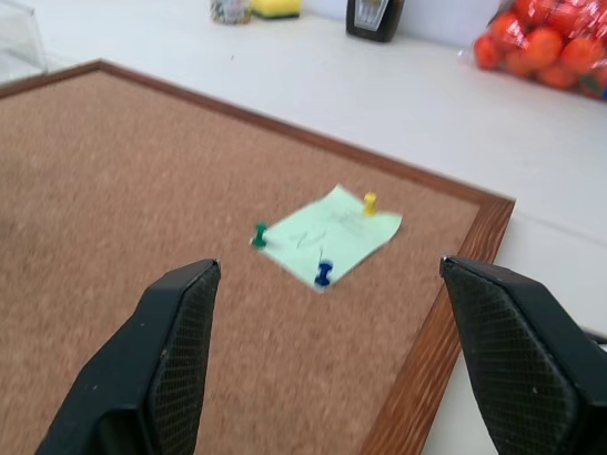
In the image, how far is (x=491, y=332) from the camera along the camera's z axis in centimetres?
8.3

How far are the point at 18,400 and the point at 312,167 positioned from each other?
0.685 feet

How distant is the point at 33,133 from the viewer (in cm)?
29.4

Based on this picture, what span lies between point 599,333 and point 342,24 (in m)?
0.58

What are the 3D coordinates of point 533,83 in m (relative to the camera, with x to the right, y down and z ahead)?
(0.275, -0.172, 0.529)

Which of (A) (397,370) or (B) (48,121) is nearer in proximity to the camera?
(A) (397,370)

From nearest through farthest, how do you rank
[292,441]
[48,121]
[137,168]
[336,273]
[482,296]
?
[482,296], [292,441], [336,273], [137,168], [48,121]

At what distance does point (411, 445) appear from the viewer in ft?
0.48

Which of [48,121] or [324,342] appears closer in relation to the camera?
[324,342]

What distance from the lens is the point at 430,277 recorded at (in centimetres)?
21.9

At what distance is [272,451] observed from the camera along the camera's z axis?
144 millimetres

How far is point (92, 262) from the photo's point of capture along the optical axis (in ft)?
0.66

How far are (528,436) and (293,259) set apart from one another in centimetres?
15.6

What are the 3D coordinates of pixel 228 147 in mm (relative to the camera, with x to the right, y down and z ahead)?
(-54, -56, 306)

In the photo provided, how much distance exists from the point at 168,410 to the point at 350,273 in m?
0.16

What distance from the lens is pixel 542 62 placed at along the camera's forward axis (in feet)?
1.66

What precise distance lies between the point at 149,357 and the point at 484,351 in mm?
63

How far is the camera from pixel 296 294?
20.0 centimetres

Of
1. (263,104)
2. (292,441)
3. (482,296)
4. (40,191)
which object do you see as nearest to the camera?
(482,296)

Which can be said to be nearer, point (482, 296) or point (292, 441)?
point (482, 296)

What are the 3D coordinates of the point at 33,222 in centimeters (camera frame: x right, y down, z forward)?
(-14.1, -0.2, 22.1)

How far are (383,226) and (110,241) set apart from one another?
14.6cm

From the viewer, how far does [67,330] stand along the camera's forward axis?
171 mm
